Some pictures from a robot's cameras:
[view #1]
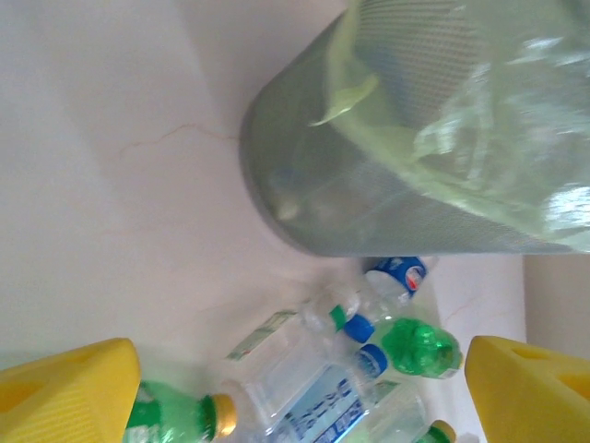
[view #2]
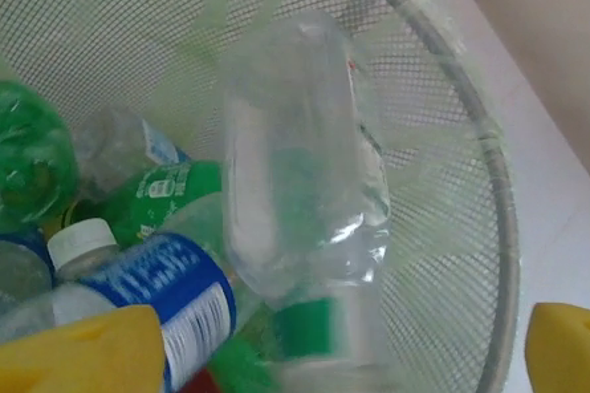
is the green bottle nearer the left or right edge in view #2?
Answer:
left
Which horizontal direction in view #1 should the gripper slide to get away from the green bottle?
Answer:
right
